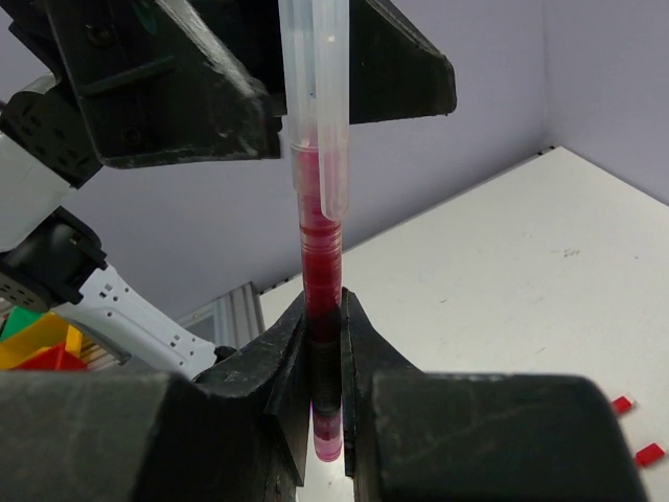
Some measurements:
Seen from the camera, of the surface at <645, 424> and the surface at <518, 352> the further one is the surface at <518, 352>.
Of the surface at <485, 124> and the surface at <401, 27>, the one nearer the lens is the surface at <401, 27>.
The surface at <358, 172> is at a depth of 0.803 metres.
